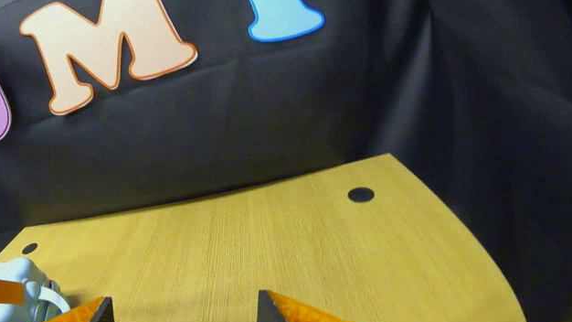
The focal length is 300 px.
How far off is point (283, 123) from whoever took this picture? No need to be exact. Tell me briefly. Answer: Maybe 669 mm.
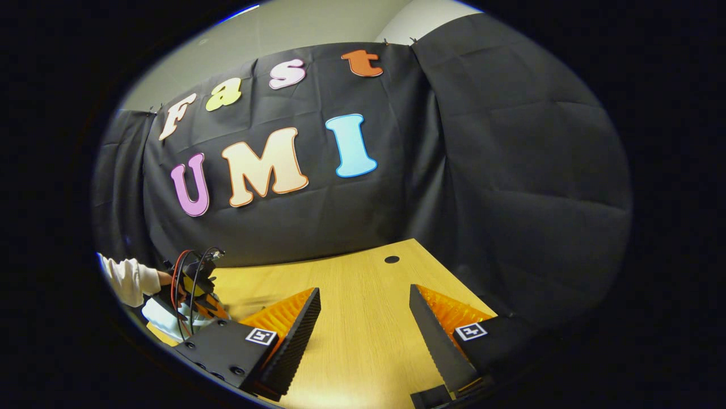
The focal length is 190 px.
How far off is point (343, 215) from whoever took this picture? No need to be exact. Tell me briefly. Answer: Maybe 735 mm.
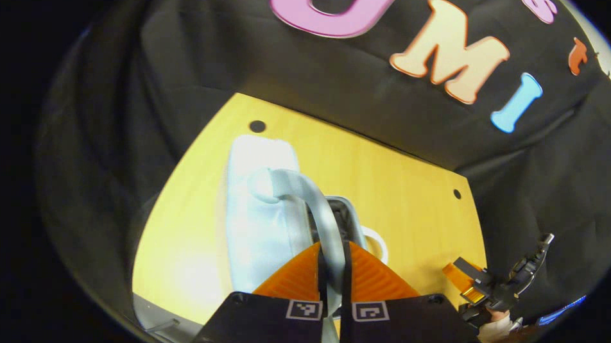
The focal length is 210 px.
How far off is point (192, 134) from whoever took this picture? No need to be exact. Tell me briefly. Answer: Maybe 819 mm.
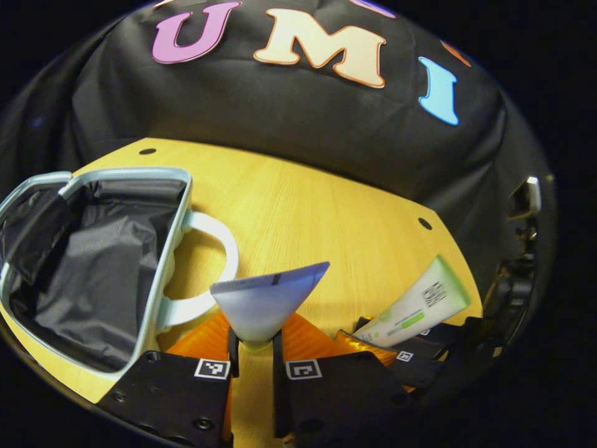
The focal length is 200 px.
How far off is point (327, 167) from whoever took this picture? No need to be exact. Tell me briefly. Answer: Maybe 566 mm.
